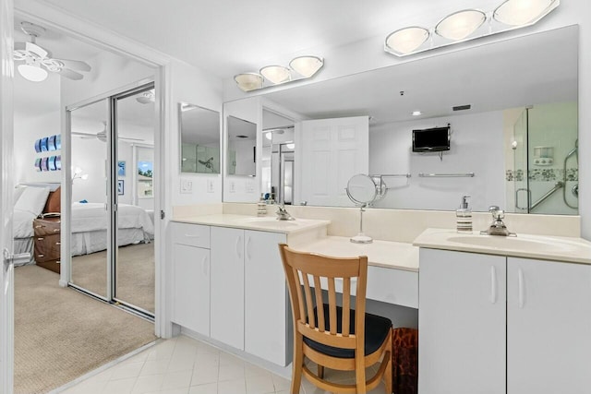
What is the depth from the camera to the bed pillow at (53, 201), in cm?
448.0
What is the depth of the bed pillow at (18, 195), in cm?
496.9
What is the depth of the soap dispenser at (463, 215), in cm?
162.5
